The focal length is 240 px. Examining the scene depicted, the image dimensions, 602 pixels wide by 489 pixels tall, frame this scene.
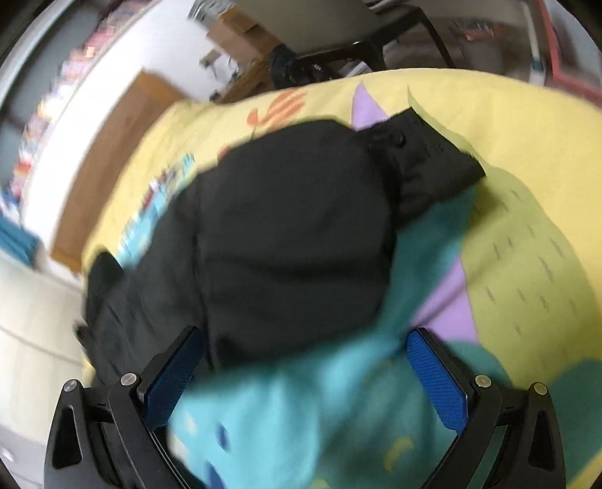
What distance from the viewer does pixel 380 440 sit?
6.6 cm

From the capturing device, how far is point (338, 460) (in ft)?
0.22

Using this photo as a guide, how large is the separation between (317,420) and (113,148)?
6.227 feet

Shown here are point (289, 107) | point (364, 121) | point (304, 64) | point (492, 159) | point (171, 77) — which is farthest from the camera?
point (171, 77)

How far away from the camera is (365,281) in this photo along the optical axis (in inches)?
3.95

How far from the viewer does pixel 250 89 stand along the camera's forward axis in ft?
4.13

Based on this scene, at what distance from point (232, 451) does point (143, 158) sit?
4.616ft

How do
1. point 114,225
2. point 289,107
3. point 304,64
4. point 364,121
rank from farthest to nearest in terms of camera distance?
point 114,225
point 304,64
point 289,107
point 364,121

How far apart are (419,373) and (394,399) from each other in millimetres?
15

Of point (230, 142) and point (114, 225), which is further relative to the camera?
point (114, 225)

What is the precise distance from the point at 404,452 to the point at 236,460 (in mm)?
99

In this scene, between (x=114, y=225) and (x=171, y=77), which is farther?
(x=171, y=77)

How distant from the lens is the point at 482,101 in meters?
0.10

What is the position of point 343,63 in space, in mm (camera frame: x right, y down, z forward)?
(284, -1255, 1316)

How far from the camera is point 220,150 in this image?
32.7 cm

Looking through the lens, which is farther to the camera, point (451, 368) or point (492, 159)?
point (492, 159)

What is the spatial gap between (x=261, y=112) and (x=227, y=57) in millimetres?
1694

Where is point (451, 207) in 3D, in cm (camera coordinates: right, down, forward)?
(6.7, -1.7, 9.3)

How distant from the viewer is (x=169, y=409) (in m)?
0.06

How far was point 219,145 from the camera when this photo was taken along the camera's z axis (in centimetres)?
34.4

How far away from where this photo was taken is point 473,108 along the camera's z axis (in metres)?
0.10

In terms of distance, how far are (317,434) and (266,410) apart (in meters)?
0.03

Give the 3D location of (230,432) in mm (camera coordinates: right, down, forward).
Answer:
(-43, 110, 107)
